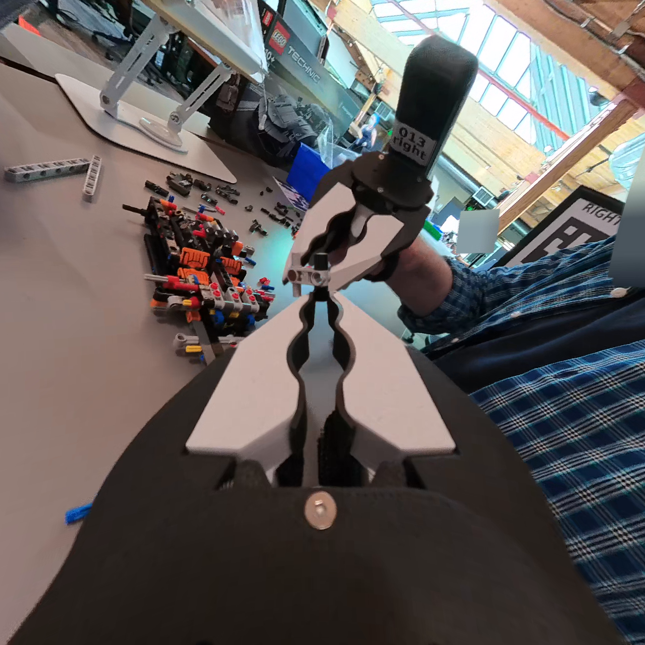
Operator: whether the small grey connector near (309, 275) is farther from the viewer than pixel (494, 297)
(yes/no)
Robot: no
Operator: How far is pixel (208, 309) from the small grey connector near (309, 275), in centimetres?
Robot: 12.2
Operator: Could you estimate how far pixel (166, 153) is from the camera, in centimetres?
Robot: 41.6
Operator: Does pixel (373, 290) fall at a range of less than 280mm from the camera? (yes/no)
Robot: no
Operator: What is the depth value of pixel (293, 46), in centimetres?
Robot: 59.4
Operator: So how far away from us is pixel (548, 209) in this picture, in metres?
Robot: 4.616
